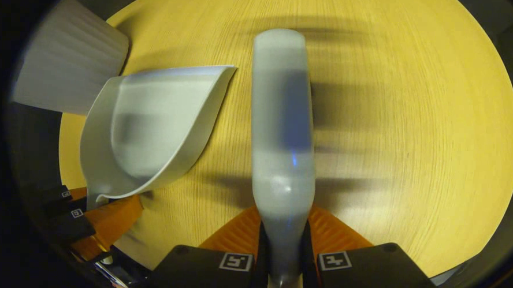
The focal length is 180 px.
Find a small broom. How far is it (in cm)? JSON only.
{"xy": [281, 111], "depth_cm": 10.3}
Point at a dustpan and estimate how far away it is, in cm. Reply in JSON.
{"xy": [157, 122], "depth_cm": 17.8}
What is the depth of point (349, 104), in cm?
15.3
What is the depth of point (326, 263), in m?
0.060
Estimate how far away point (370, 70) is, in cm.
15.3
